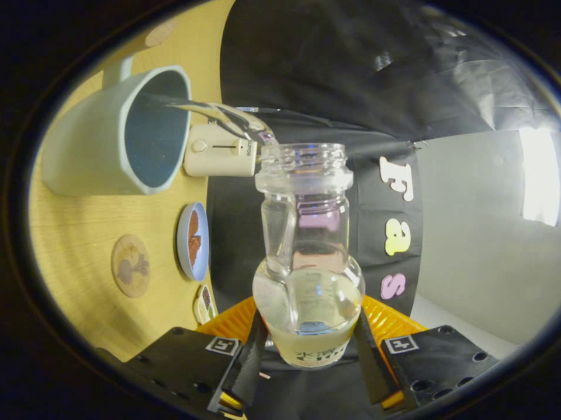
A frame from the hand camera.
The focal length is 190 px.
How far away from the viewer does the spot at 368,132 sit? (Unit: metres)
1.128 m
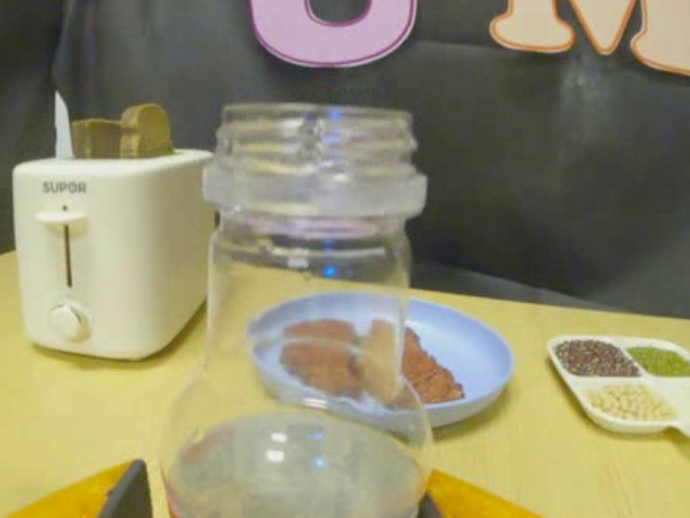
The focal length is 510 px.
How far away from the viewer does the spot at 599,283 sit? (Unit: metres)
0.666 m
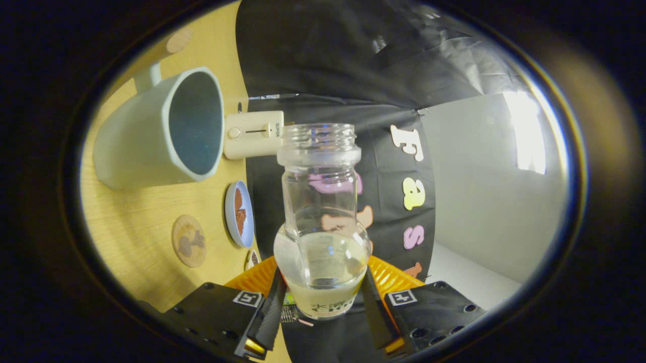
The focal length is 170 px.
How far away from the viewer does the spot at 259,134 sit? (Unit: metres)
0.362 m
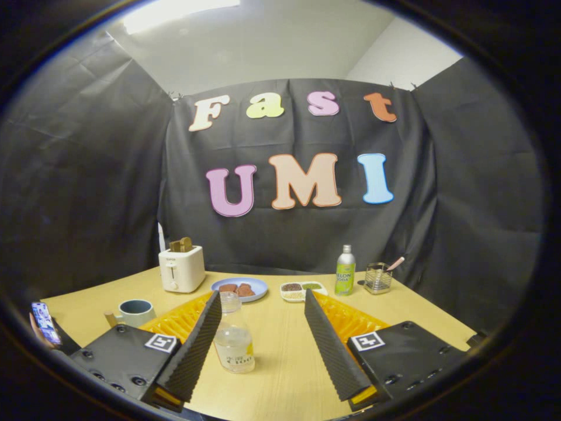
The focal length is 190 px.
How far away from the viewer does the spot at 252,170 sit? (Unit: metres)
1.040 m
